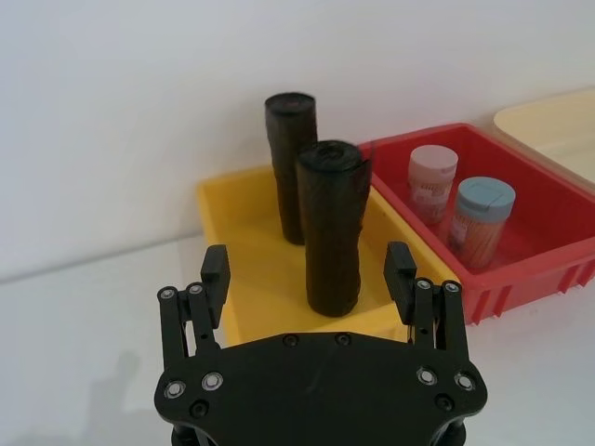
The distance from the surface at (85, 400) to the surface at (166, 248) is 19 cm.
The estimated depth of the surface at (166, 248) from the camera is 45 cm.
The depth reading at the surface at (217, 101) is 39 cm.
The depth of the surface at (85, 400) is 31 cm.
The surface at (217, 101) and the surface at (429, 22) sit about 25 cm from each other.
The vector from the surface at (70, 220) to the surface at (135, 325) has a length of 15 cm.
